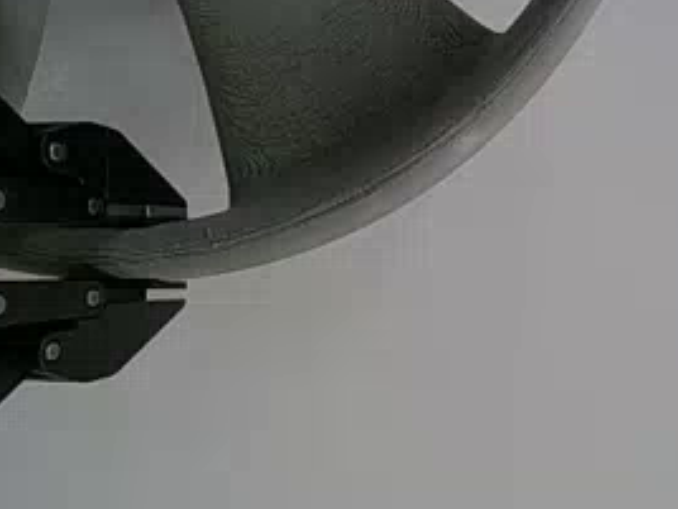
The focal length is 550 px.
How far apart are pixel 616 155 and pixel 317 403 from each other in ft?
0.588

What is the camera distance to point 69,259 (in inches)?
5.39

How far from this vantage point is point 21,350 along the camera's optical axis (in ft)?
0.378

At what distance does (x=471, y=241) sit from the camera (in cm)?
24.6

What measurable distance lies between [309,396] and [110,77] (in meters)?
0.176

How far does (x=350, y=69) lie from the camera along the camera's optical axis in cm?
14.7

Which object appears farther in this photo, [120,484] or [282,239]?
[120,484]

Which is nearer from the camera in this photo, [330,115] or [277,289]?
[330,115]

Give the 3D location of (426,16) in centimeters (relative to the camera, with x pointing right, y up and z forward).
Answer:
(2.4, 6.4, 14.5)

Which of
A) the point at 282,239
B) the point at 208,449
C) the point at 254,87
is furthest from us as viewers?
the point at 208,449

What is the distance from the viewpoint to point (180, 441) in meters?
0.272

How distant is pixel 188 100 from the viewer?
0.863ft

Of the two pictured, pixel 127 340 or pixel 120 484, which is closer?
pixel 127 340

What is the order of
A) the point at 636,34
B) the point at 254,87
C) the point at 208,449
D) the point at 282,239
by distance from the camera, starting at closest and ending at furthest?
the point at 282,239 < the point at 254,87 < the point at 636,34 < the point at 208,449

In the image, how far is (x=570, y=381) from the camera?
0.794ft

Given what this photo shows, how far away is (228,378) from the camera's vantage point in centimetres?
26.7

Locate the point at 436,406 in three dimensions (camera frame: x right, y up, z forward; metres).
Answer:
(0.046, -0.071, 0.253)

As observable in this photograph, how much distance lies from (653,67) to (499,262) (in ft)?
0.366

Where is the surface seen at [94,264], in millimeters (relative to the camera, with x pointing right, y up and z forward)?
(-57, -2, 136)

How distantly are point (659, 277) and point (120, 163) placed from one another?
22.2 cm

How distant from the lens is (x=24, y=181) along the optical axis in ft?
0.383

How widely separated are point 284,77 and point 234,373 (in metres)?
0.160

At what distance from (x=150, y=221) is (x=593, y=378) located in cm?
20.2
